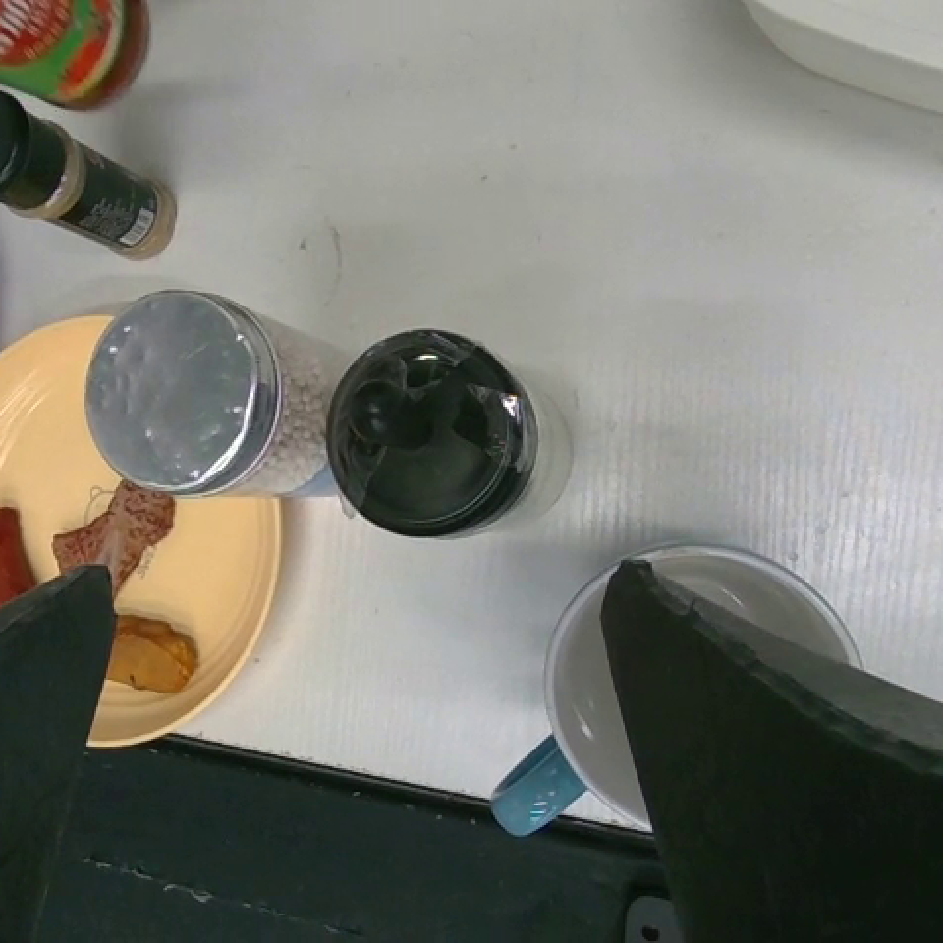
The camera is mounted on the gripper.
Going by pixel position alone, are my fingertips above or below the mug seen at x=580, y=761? Above.
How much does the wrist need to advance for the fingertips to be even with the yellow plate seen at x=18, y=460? 20.3 cm.
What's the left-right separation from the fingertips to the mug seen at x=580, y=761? Right 6.2 cm.
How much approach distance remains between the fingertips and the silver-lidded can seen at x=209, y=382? 8.6 cm.
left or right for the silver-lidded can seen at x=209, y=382 Left.
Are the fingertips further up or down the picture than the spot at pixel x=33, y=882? Up.
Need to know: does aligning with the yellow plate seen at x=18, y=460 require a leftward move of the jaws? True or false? True.
